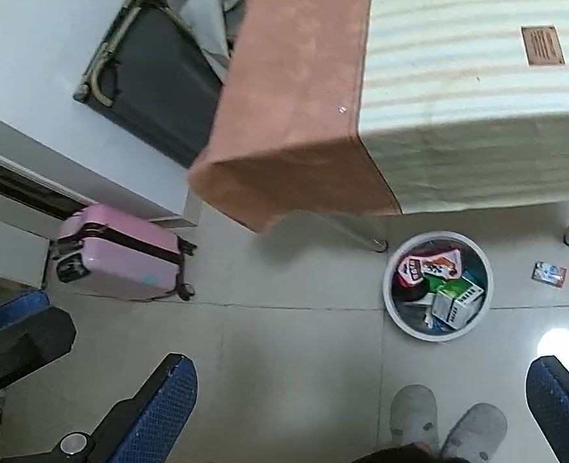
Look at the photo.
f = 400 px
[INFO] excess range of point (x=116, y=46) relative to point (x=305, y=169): 50.6 centimeters.
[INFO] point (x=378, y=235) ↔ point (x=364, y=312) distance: 22.9 centimeters.
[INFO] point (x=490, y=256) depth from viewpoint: 100.2 centimeters.
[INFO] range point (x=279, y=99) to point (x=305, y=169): 11.6 centimeters.
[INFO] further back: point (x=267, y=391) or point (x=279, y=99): Point (x=267, y=391).
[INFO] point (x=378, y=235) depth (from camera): 111.9 centimeters.
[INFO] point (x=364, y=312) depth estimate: 113.0 centimeters.
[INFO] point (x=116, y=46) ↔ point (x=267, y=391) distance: 120.0 centimeters.
